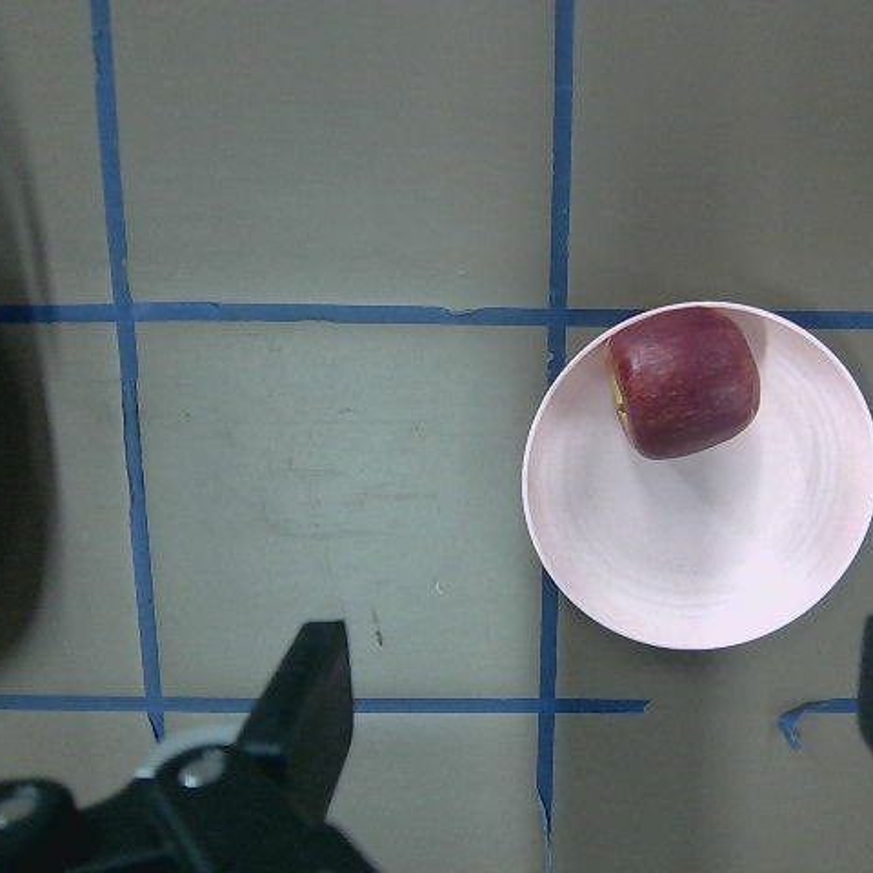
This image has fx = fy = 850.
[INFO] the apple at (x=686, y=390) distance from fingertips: 25.6 cm.
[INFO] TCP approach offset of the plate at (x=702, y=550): 32.9 cm.
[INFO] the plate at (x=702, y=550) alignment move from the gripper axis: Right 7.5 cm, down 9.9 cm.
